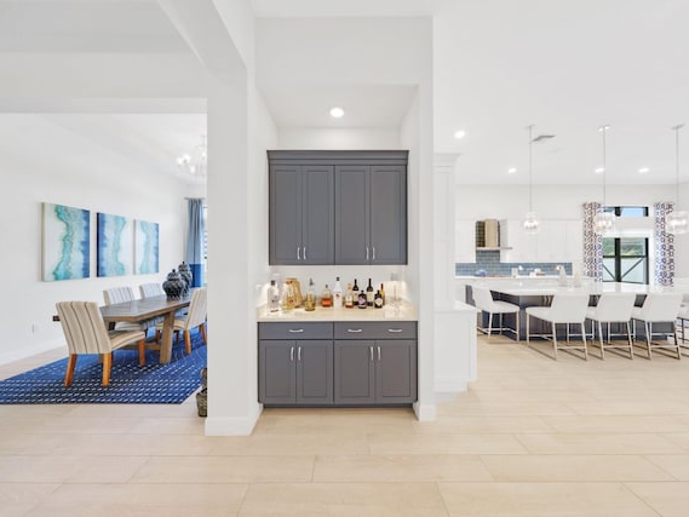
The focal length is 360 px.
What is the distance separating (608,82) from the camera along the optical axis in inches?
154

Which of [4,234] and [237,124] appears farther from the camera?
[4,234]

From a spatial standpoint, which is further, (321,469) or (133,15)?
(133,15)

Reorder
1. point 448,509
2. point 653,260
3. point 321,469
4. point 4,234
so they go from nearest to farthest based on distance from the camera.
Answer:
1. point 448,509
2. point 321,469
3. point 4,234
4. point 653,260

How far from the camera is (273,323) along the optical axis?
3.03 metres

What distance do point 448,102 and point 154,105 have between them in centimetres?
327

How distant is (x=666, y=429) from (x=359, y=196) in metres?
3.10

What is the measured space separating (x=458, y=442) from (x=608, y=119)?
481 cm

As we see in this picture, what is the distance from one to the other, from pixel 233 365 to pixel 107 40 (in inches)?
113

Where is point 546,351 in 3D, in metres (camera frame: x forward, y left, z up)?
(5.13, -2.89, -1.34)

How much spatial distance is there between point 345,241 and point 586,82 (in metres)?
3.25

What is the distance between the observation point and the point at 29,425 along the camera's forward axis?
9.41 feet

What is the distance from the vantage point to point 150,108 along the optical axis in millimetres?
3222

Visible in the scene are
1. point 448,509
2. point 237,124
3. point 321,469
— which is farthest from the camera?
point 237,124

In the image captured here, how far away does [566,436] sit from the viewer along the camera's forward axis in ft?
8.90

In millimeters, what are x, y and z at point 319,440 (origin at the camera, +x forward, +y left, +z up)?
(2652, 189, -1347)

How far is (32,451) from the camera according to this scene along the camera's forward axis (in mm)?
2515

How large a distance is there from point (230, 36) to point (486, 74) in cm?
271

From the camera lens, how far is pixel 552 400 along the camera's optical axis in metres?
3.40

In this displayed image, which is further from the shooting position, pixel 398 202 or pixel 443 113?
pixel 443 113

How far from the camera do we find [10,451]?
2.51 m

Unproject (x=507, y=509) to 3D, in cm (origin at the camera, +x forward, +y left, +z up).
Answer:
(195, -89, -137)

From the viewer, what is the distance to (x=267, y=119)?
3337 millimetres
